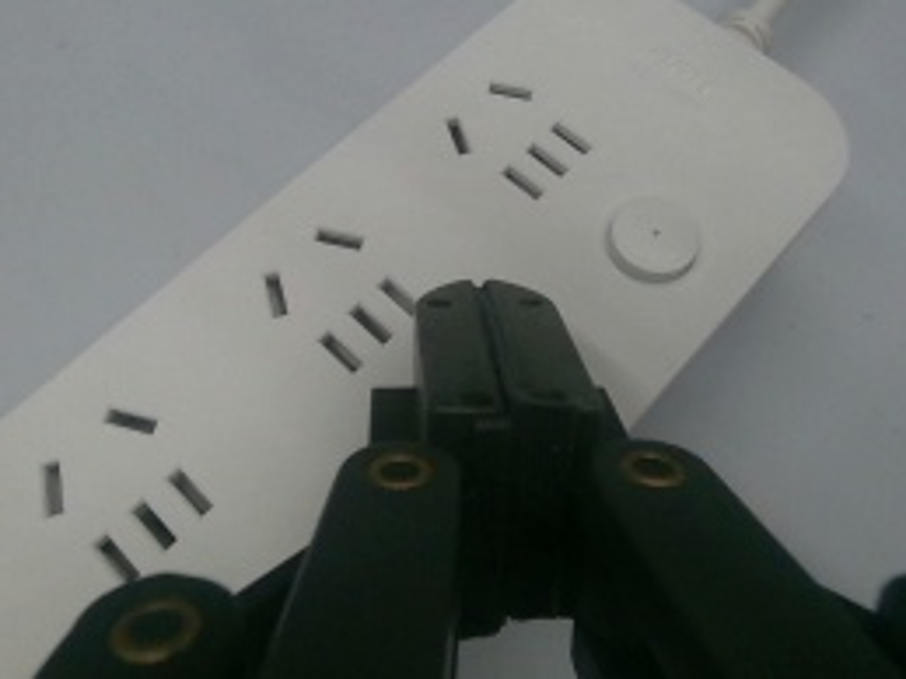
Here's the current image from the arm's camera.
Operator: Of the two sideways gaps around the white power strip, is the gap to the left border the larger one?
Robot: yes
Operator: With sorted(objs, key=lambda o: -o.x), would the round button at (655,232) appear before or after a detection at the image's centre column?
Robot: before
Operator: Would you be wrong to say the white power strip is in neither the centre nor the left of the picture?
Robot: no
